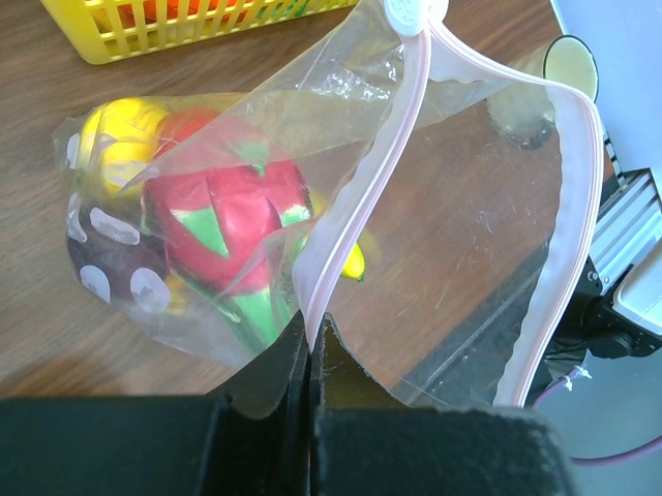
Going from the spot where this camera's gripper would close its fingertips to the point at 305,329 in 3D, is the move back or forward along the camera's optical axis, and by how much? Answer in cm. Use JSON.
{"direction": "back", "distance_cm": 2.5}

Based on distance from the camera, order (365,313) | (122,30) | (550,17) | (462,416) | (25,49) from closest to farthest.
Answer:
(462,416), (122,30), (25,49), (365,313), (550,17)

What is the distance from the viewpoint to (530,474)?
32 millimetres

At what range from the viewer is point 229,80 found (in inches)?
14.29

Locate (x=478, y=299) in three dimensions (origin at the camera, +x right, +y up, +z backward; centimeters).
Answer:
(17.2, -5.8, -49.2)

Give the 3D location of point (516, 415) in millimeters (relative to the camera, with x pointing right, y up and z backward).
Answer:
(16, -15, -36)

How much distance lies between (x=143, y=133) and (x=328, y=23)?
24.8 cm

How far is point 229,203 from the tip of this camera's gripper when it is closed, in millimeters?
95

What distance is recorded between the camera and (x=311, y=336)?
0.389 ft

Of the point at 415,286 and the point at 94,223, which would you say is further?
the point at 415,286

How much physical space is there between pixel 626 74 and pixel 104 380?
2.450ft

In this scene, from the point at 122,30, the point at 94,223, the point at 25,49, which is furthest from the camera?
the point at 25,49

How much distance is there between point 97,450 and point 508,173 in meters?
0.544

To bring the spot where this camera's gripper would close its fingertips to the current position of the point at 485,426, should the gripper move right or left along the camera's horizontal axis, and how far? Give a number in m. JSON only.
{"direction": "right", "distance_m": 0.021}

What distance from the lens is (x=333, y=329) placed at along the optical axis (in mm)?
128

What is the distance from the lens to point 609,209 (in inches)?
23.43

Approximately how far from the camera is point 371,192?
0.390 ft

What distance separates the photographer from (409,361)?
45.1 cm

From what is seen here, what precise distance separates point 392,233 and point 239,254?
0.820 feet

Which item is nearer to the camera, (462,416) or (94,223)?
(462,416)

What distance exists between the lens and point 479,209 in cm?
49.0

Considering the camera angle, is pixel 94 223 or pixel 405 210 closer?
pixel 94 223

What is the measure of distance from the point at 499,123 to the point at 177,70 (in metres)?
0.371

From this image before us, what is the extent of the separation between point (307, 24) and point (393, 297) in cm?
29.2

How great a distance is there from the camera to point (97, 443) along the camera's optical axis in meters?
0.032

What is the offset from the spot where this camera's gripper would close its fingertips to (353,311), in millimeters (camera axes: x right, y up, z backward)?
(24, -38, -273)

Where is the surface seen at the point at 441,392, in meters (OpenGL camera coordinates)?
(0.120, -0.164, -0.467)
